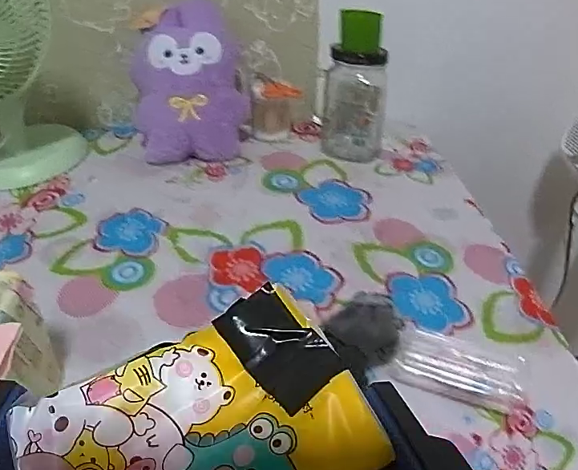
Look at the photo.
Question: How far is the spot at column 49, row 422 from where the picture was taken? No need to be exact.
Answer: 9 centimeters

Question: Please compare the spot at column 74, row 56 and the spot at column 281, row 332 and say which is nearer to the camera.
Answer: The spot at column 281, row 332

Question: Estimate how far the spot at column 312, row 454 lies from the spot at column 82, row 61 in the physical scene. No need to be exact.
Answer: 70 centimeters

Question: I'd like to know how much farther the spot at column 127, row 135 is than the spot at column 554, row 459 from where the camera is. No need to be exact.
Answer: 39 centimeters

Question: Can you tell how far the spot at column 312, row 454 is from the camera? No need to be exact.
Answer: 9 centimeters

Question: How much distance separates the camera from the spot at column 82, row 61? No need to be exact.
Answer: 65 centimeters

